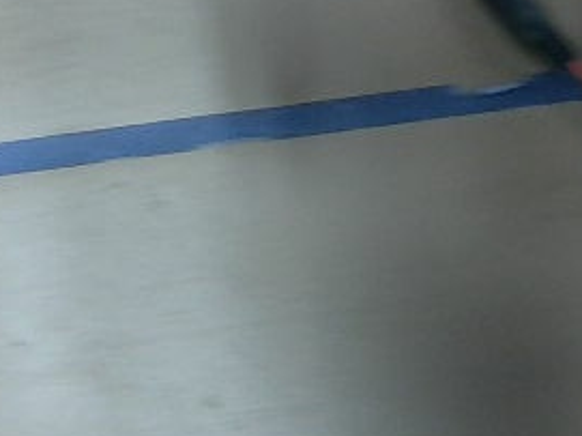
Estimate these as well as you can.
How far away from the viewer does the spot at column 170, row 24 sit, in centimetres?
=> 29.0 cm
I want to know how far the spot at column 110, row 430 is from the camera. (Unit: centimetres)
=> 32.1 cm
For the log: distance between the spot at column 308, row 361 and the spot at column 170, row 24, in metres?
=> 0.113 m
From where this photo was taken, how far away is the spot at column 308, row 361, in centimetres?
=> 31.6 cm
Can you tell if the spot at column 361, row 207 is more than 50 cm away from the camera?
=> no
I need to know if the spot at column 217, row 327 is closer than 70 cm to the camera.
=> yes
